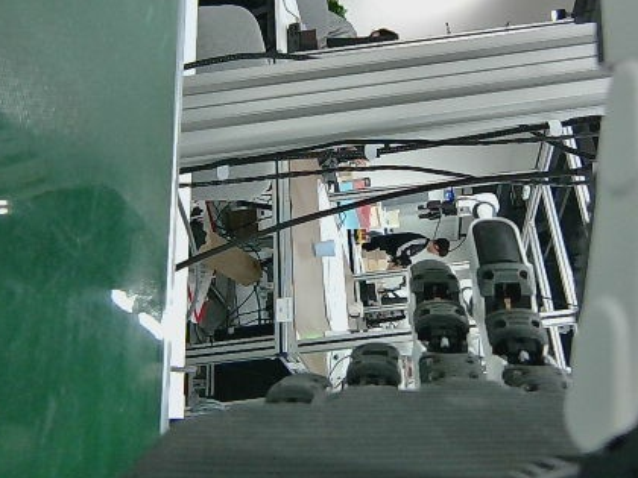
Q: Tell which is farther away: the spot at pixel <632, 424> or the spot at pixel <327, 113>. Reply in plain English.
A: The spot at pixel <327, 113> lies farther out.
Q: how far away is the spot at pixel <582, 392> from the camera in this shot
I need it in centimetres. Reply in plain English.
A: Roughly 7.4 centimeters from the viewpoint.
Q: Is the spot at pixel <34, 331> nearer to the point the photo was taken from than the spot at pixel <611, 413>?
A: no
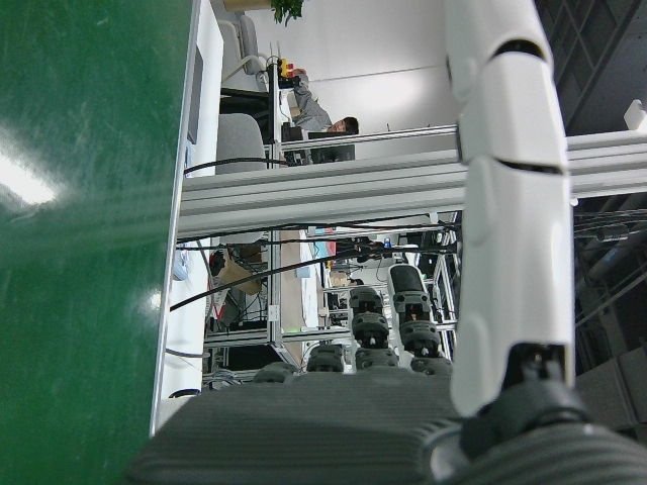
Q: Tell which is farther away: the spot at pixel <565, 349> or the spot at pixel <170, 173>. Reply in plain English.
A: The spot at pixel <170, 173> lies farther out.
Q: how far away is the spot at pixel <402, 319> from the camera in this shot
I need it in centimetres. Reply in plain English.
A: Roughly 24.6 centimeters from the viewpoint.
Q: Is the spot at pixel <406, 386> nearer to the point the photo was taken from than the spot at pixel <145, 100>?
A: yes
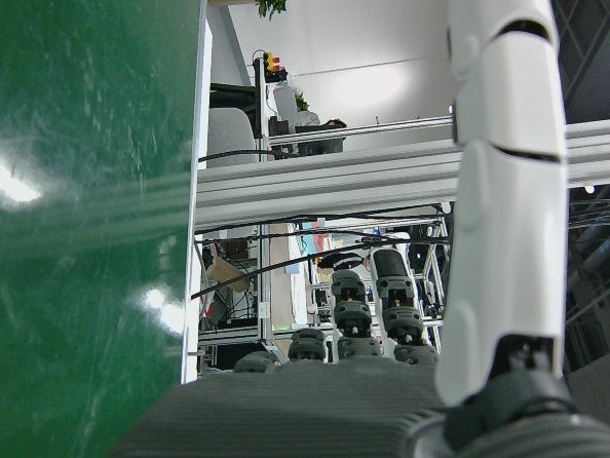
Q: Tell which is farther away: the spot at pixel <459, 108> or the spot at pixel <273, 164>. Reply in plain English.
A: The spot at pixel <273, 164> lies farther out.
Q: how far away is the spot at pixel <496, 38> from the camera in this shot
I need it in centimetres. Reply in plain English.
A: Roughly 8.7 centimeters from the viewpoint.
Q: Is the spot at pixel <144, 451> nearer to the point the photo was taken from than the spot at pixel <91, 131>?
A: yes
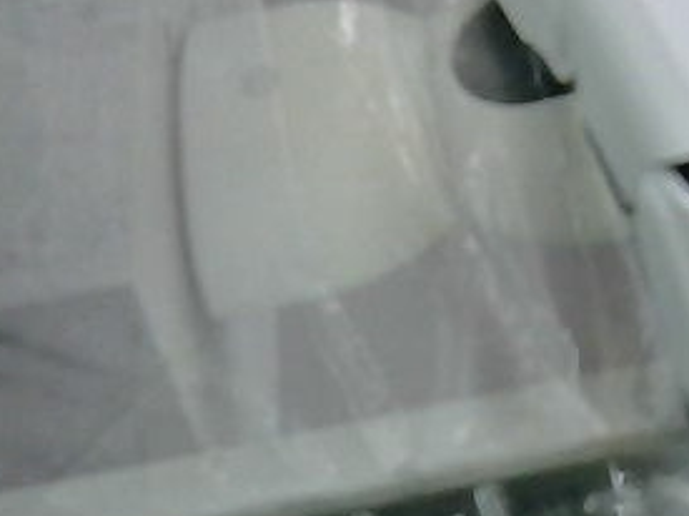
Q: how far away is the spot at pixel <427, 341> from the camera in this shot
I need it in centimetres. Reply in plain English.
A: Roughly 9.8 centimeters from the viewpoint.
